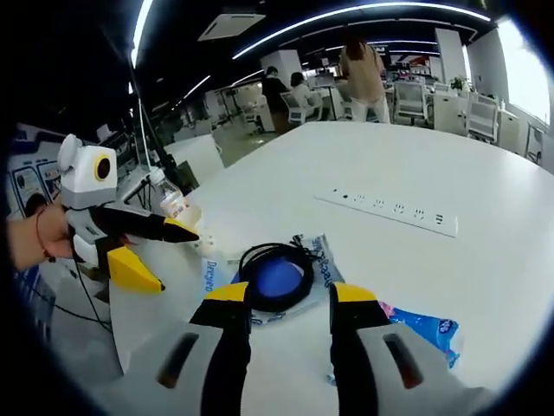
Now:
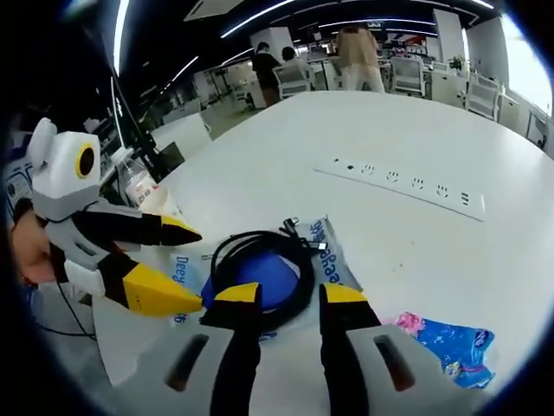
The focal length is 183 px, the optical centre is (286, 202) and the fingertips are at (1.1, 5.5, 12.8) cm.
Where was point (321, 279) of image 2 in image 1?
[318, 277]
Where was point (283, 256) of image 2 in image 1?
[292, 261]
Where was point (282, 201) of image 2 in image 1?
[287, 222]
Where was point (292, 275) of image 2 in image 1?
[297, 274]
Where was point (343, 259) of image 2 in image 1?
[333, 262]
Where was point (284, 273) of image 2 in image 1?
[292, 273]
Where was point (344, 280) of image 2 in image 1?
[334, 276]
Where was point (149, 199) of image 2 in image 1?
[182, 215]
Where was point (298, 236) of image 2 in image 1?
[302, 247]
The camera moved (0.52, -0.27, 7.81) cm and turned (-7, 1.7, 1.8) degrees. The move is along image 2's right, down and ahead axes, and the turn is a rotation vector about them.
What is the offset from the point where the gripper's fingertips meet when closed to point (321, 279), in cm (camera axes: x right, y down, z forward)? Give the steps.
Match in image 1: (318, 277)
Lens distortion: small
Corrected for the turn = (318, 277) rotated by (7, -1.7, -1.8) degrees = (313, 251)
Shift in y = 251 - 279 = -28 px
Pixels from centre = 251 - 202 = 49 px
Depth = (focal length · move down - pixels from centre · move ahead) / shift = (183 · (-0.27) - 49 · 7.81) / (-28) = (-49.41 - 382.69) / (-28) = -432.1 / (-28) = 15.4 cm
Right of the camera ≈ 3.2 cm
Down from the camera ≈ 7.1 cm
From the fingertips = (right, down, depth) - fingertips = (3.2, 7.1, 15.4) - (1.1, 5.5, 12.8) = (2.1, 1.6, 2.6) cm
Between the fingers? no
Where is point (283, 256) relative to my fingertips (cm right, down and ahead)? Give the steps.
Match in image 1: (292, 261)
Lens distortion: too large to triangulate
Depth by eye ≈ 18.6 cm
Right of the camera = (x - centre x) · depth / focal length = (283 - 286) · 18.6 / 183 = -0.3 cm
Down from the camera = (y - centre y) · depth / focal length = (256 - 202) · 18.6 / 183 = 5.5 cm
From the fingertips = (right, down, depth) - fingertips = (-0.3, 5.5, 18.6) - (1.1, 5.5, 12.8) = (-1.4, 0.0, 5.8) cm
Between the fingers? no
